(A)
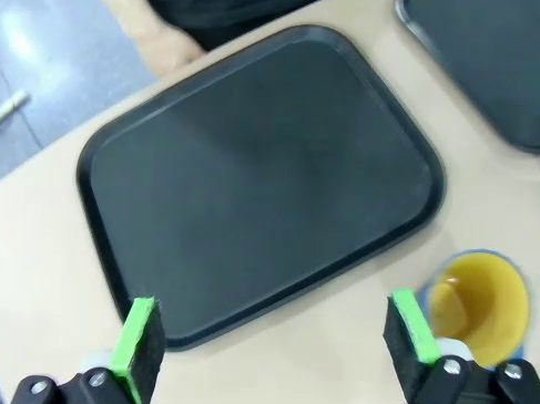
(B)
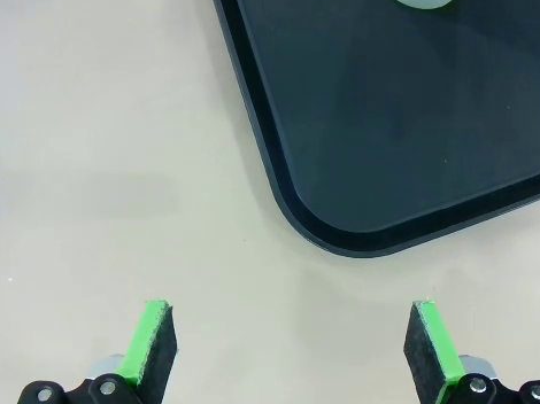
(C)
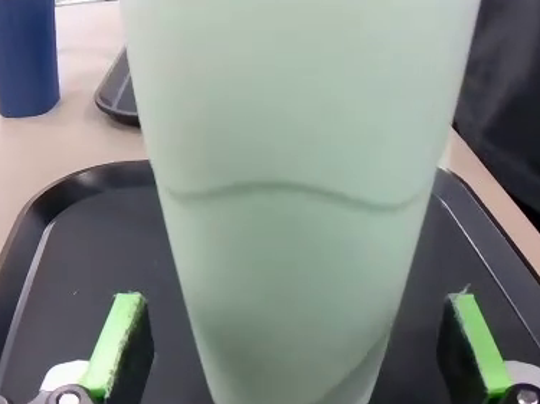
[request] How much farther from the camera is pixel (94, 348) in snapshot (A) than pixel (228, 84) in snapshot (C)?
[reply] 27.5 cm
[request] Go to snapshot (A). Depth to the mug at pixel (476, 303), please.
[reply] Around 30.0 cm
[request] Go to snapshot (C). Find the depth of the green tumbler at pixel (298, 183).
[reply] Around 10.4 cm
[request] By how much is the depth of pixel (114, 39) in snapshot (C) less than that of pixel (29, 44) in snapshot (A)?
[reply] 110.6 cm
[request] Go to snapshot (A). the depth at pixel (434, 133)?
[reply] Around 38.2 cm
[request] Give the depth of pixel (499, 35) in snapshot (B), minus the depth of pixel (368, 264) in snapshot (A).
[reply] -10.5 cm
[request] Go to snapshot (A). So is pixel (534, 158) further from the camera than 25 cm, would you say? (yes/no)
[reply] Yes
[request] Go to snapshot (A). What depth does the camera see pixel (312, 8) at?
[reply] Around 45.3 cm
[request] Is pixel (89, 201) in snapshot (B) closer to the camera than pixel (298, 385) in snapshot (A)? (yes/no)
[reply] Yes
